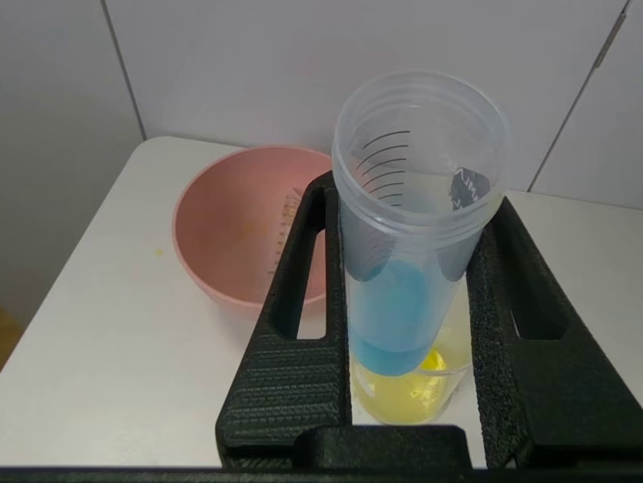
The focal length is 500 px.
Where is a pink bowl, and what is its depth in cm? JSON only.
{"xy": [234, 197], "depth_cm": 42.1}
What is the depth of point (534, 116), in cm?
44.1
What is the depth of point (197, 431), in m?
0.34
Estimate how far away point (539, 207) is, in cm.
50.7
